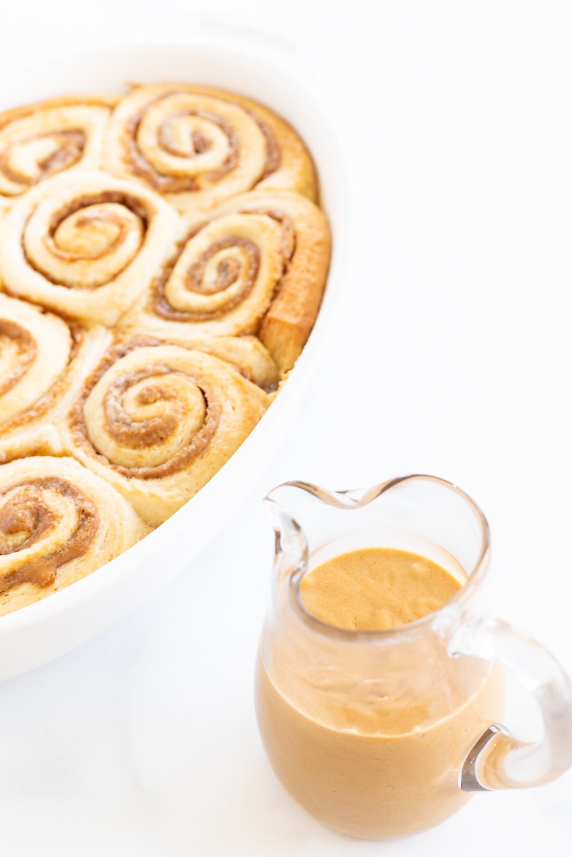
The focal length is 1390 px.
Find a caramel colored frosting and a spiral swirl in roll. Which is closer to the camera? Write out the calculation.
Caramel colored frosting: pixel (372, 697), depth ≈ 37.5 cm
Spiral swirl in roll: pixel (203, 145), depth ≈ 55.6 cm
Compare the depths: 37.5 < 55.6
Answer: caramel colored frosting
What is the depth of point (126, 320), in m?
0.51
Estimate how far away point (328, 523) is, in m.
0.40
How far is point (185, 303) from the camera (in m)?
0.51
